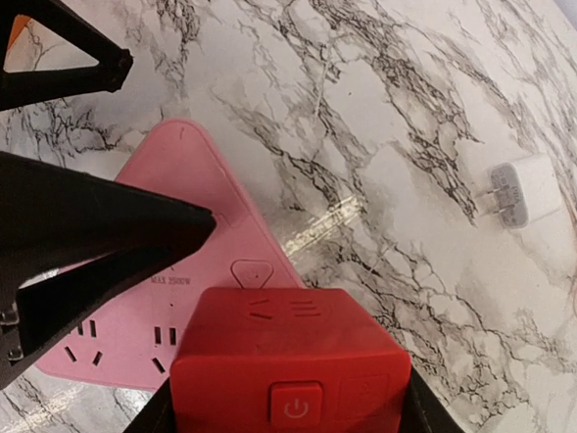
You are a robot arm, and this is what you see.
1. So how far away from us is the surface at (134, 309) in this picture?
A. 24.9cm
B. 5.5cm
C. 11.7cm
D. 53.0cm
C
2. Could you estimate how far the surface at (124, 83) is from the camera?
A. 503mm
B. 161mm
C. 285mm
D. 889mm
B
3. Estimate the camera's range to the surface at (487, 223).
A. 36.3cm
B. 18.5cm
B
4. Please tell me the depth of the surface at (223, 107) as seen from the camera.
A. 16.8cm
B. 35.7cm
A
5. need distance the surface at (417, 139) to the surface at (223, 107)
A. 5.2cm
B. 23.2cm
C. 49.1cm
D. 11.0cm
D
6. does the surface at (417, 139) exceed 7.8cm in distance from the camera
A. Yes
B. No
A
